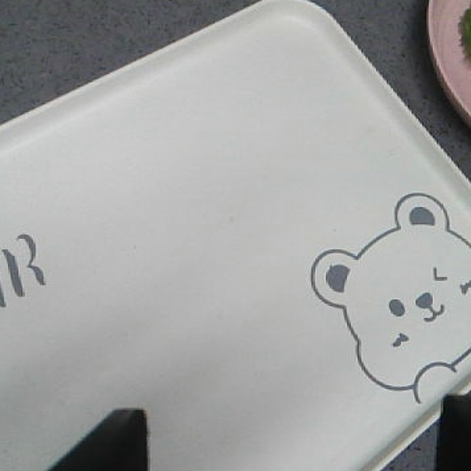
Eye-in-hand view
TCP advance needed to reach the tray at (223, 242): 252 mm
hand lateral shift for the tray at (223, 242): 34 mm to the left
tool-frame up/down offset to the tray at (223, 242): 43 mm down
